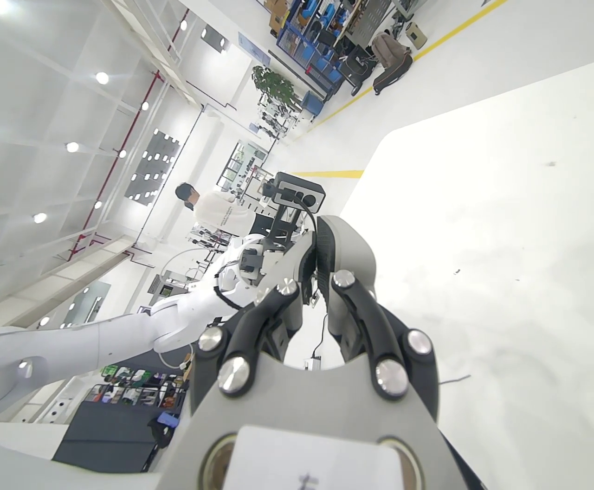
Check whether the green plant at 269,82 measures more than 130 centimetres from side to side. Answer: no
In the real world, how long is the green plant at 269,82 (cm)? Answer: 120
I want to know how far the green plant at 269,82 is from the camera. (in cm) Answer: 493
